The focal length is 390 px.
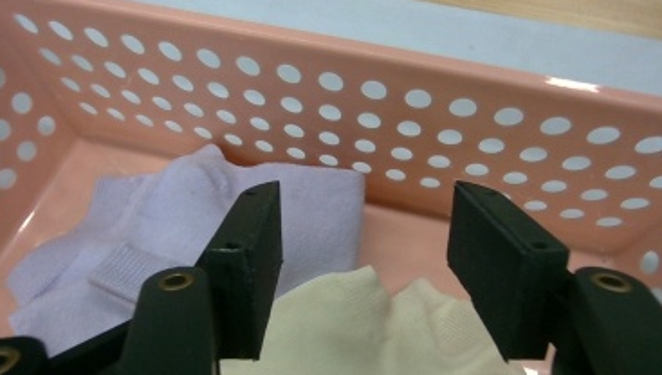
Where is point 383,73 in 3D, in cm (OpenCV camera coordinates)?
(1.7, -3.6, 12.5)

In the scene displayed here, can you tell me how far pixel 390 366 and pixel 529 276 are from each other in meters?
0.08

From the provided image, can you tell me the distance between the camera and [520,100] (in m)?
0.12

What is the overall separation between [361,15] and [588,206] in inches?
6.93

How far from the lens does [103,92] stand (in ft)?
0.56

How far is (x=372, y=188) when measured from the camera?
0.590 ft

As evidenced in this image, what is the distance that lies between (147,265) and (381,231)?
98 mm

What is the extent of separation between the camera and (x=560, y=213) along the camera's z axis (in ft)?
0.53

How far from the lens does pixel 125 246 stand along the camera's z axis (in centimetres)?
13.7

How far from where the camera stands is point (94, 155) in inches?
7.82

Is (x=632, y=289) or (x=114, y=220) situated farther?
(x=114, y=220)

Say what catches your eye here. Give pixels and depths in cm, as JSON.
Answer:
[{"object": "cream sock", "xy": [376, 341], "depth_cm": 13.8}, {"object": "lilac sock", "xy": [168, 233], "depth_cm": 14.1}]

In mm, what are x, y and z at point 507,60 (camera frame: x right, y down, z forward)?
(107, -77, 235)

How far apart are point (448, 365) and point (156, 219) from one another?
11.8 centimetres

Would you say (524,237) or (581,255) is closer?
(524,237)

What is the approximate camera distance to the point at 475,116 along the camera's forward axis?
0.427 feet

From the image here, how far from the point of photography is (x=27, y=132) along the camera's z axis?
6.84 inches

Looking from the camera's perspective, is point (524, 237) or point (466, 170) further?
point (466, 170)
